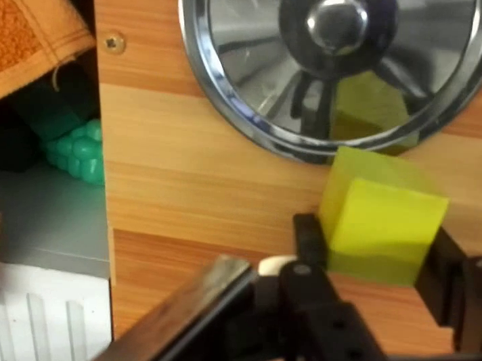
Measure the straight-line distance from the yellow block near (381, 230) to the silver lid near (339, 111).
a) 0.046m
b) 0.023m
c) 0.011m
a) 0.046m
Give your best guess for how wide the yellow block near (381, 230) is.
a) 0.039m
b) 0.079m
a) 0.039m
